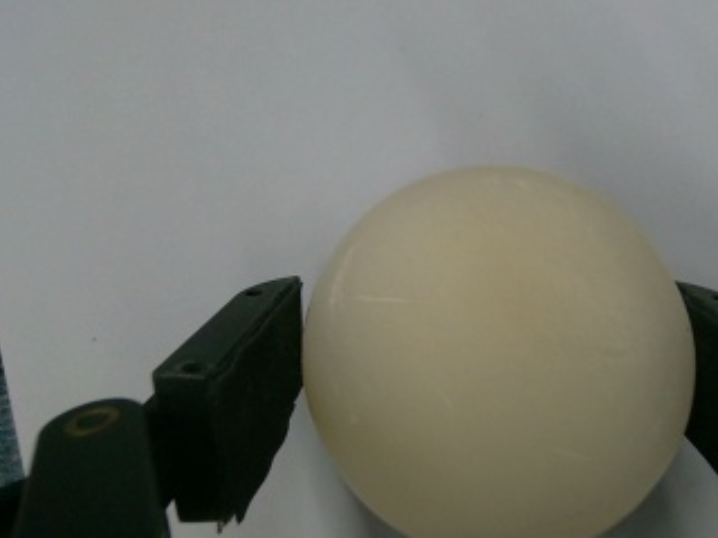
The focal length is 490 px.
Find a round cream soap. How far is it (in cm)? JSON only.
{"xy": [499, 359], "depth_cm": 6.7}
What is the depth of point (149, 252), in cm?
12.1
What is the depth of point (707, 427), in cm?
7.9
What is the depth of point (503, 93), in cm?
12.7
